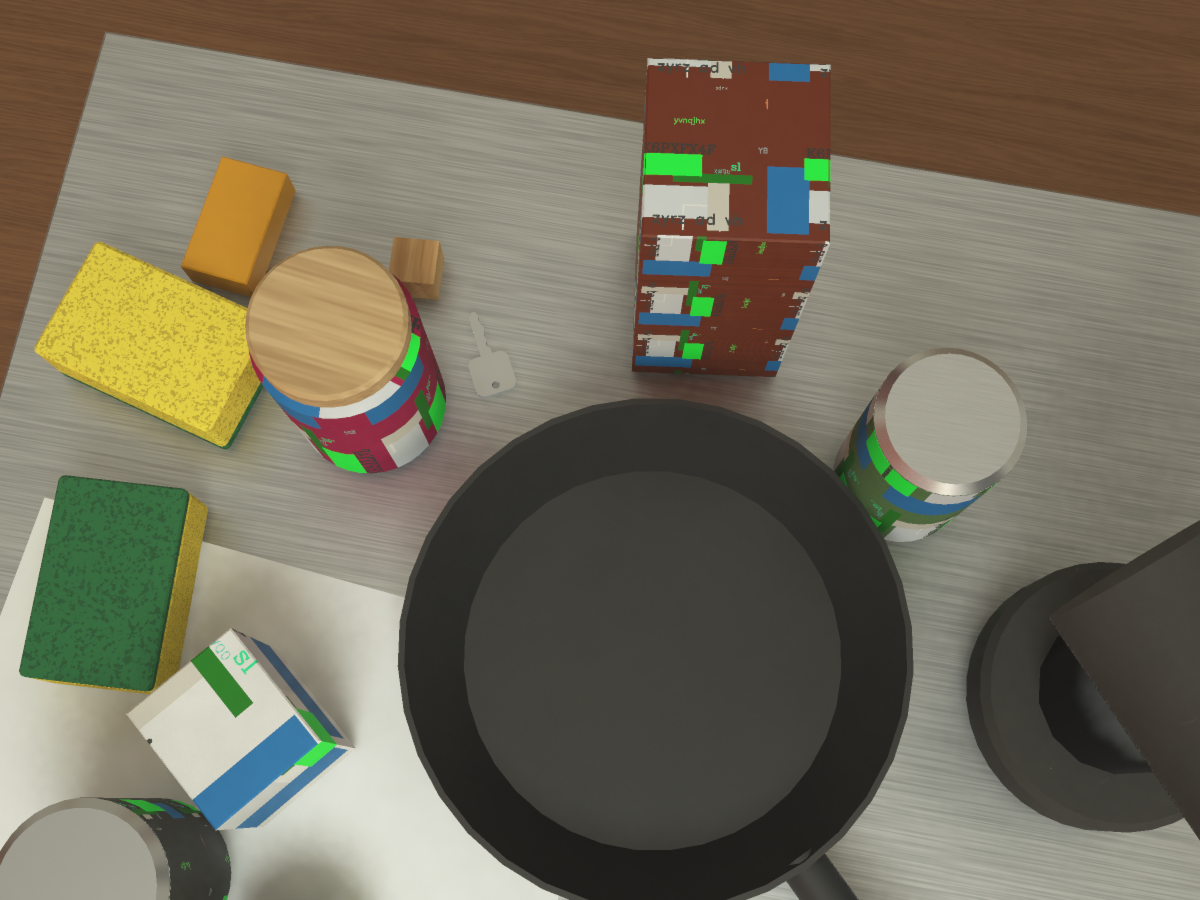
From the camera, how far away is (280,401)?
63.2cm

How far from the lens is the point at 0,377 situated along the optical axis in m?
1.649

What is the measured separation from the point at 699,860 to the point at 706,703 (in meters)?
0.074

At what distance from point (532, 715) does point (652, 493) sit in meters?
0.126

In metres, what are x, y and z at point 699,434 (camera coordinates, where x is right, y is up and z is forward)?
(0.049, 0.008, 0.714)

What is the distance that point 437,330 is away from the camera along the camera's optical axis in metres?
0.759

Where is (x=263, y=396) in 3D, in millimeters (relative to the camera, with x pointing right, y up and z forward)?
(-174, 28, 751)

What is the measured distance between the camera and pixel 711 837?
69.4 centimetres

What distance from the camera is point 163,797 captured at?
0.703 meters

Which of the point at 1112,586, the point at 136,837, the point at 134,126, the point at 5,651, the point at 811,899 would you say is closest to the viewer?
the point at 1112,586

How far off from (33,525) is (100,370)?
0.298ft

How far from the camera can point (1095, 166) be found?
1.709 metres

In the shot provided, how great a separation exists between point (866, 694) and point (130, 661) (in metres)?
0.347

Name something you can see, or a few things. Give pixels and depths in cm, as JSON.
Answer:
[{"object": "sponge", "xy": [154, 345], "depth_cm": 71.5}, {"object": "cube", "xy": [418, 266], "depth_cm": 74.3}]

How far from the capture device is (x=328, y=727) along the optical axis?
674mm

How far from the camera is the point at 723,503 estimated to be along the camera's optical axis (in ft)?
2.404

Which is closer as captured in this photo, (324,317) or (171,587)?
(324,317)

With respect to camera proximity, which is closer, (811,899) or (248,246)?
(811,899)
